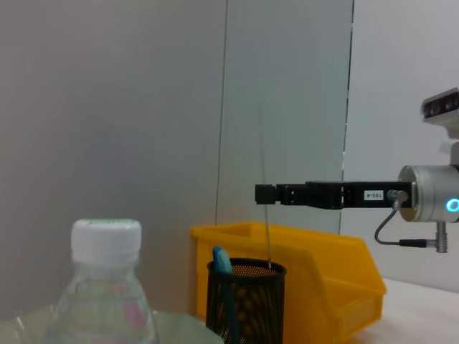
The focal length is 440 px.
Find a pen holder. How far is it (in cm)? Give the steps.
Position in the image: (244, 297)
Opposite edges: (207, 300), (283, 302)
Size in pixels = √((283 - 207)² + (302 - 300)²) = 76 px
True size ≈ 7.7 cm
Distance from the camera = focal length · true size / size in pixels = 440 · 7.7 / 76 = 44.6 cm
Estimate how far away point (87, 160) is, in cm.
46.4
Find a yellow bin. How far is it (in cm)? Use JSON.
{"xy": [335, 289], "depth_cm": 58.6}
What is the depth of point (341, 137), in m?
0.931
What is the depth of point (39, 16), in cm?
42.0
